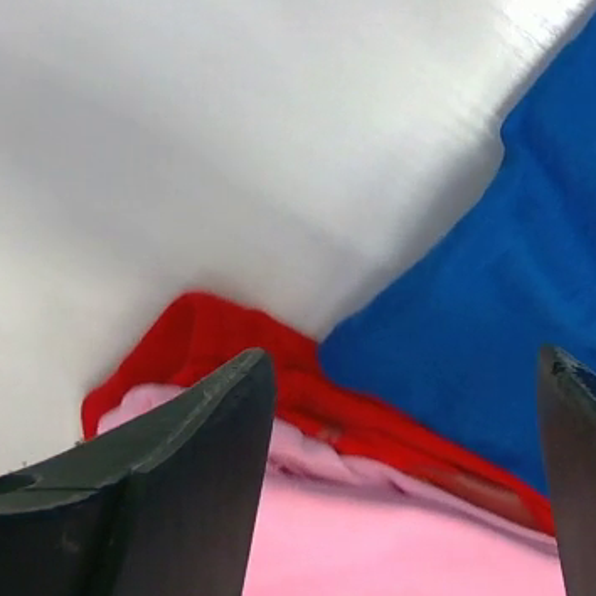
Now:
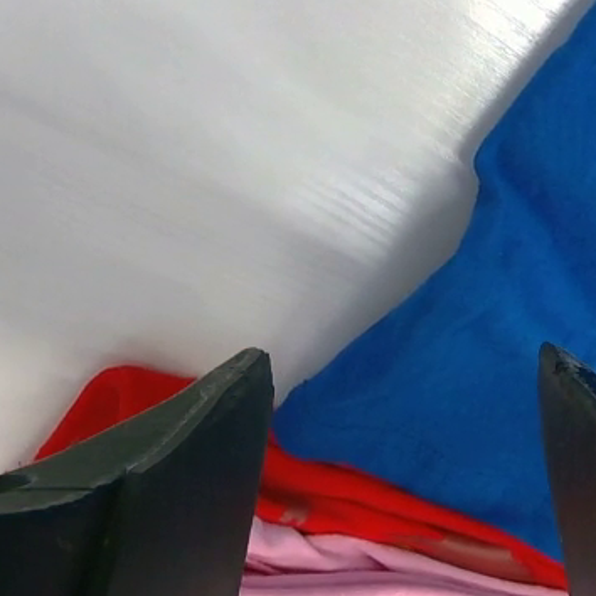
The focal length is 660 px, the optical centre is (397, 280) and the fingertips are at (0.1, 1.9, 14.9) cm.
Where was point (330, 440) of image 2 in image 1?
[366, 373]
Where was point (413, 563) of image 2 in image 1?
[429, 493]
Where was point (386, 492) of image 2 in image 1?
[411, 427]
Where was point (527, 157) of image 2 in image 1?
[544, 129]
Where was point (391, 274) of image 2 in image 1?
[425, 224]
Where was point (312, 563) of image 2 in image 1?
[342, 476]
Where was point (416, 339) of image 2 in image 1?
[444, 283]
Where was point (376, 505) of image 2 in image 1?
[401, 438]
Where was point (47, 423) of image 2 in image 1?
[130, 343]
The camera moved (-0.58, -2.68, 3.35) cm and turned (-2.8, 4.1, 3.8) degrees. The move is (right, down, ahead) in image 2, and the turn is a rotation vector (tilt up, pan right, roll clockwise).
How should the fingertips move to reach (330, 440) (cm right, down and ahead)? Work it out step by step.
In image 1: (366, 373)
Lens distortion: small
With the camera's turn undone = (366, 373) rotated by (2.8, -4.1, -3.8) degrees = (324, 344)
Disparity in y = 344 - 440 = -96 px
Pixels from centre = 344 - 280 = 64 px
Depth = (focal length * move down - pixels from centre * move ahead) / disparity = (660 * (-2.68) - 64 * 3.35) / (-96) = (-1768.8 - 214.4) / (-96) = -1983.2 / (-96) = 20.7 cm
Right of the camera = (x - centre x) * depth / focal length = (330 - 397) * 20.7 / 660 = -2.1 cm
Down from the camera = (y - centre y) * depth / focal length = (440 - 280) * 20.7 / 660 = 5.0 cm
Offset = (right, down, depth) - fingertips = (-2.1, 5.0, 20.7) - (0.1, 1.9, 14.9) = (-2.2, 3.1, 5.8) cm
Between the fingers? no
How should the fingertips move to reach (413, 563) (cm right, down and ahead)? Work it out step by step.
In image 1: (429, 493)
Lens distortion: small
With the camera's turn undone = (429, 493) rotated by (2.8, -4.1, -3.8) degrees = (394, 457)
Disparity in y = 457 - 563 = -106 px
Pixels from centre = 457 - 280 = 177 px
Depth = (focal length * move down - pixels from centre * move ahead) / disparity = (660 * (-2.68) - 177 * 3.35) / (-106) = (-1768.8 - 592.95) / (-106) = -2361.75 / (-106) = 22.3 cm
Right of the camera = (x - centre x) * depth / focal length = (413 - 397) * 22.3 / 660 = 0.5 cm
Down from the camera = (y - centre y) * depth / focal length = (563 - 280) * 22.3 / 660 = 9.6 cm
Offset = (right, down, depth) - fingertips = (0.5, 9.6, 22.3) - (0.1, 1.9, 14.9) = (0.4, 7.7, 7.4) cm
Between the fingers? no
